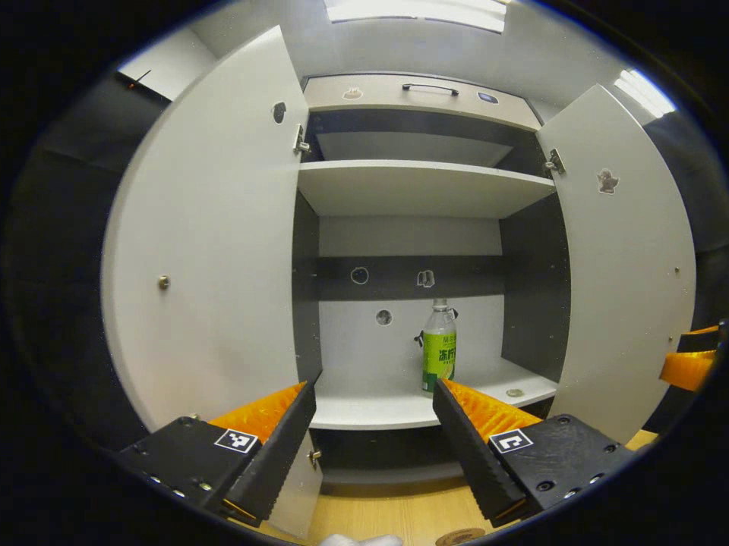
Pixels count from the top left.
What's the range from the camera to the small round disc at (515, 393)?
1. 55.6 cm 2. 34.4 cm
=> 2.
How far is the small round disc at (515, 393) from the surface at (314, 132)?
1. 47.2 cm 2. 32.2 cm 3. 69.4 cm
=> 3.
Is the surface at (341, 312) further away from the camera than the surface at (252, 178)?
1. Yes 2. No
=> 1.
